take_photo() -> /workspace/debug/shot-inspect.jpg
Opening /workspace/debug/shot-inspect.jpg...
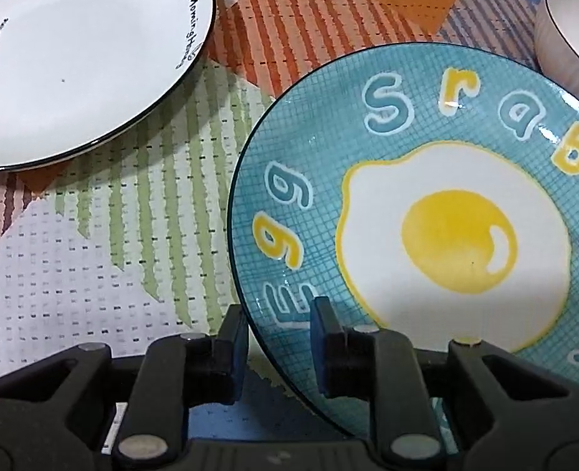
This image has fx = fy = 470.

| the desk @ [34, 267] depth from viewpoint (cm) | 19.7 |
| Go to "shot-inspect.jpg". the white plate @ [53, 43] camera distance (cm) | 23.9 |
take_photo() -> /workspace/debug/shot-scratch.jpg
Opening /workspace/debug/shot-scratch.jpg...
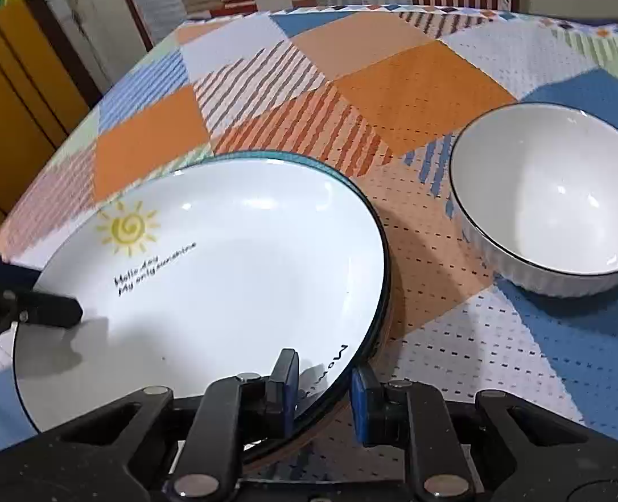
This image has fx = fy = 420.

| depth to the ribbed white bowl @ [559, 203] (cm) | 22.2 |
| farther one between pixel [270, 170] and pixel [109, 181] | pixel [109, 181] |
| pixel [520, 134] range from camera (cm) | 22.2 |
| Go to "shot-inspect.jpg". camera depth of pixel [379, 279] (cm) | 19.1 |
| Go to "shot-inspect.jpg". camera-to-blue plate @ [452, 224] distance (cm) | 20.2 |
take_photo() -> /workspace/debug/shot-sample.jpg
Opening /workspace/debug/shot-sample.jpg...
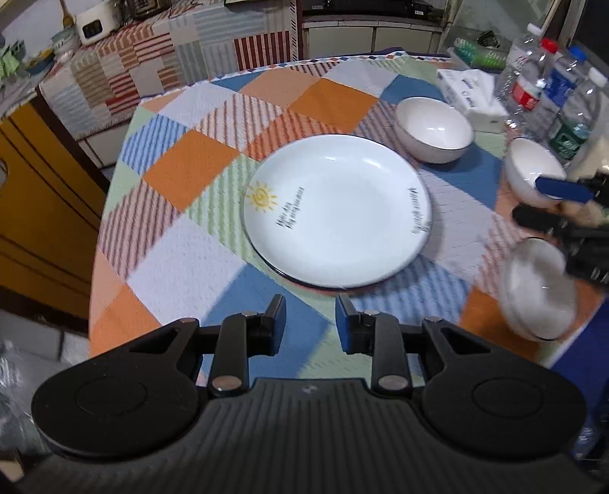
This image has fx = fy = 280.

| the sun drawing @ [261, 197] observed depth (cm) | 32.3 |
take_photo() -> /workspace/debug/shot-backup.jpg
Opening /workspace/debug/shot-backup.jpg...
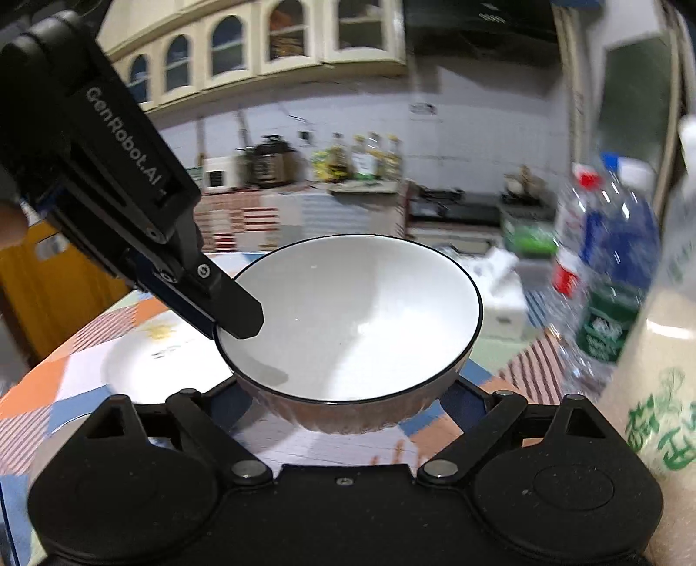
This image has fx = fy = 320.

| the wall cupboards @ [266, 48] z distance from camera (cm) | 120.5 |
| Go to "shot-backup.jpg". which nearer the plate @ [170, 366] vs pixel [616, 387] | pixel [616, 387] |
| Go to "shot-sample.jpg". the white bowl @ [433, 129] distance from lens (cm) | 39.4 |
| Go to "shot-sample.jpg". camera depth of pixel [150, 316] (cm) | 29.2 |
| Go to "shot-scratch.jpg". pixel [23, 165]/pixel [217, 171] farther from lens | pixel [23, 165] |
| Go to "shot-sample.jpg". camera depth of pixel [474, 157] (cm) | 39.4 |
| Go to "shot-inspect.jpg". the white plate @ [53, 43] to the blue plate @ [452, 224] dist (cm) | 24.5 |
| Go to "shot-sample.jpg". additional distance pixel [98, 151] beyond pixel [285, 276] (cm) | 100.2 |
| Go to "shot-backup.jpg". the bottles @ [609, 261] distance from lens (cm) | 19.9 |
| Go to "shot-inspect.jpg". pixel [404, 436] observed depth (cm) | 6.3 |
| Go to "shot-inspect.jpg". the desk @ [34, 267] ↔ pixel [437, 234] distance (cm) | 18.6 |
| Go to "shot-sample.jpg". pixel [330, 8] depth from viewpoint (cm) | 100.3 |
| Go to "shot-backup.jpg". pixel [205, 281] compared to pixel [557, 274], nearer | pixel [205, 281] |
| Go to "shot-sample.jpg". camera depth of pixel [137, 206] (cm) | 37.0 |
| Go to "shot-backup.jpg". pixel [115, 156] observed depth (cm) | 6.4 |
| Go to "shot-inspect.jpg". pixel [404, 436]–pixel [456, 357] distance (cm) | 3.1 |
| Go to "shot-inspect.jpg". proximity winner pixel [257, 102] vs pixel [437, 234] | pixel [437, 234] |
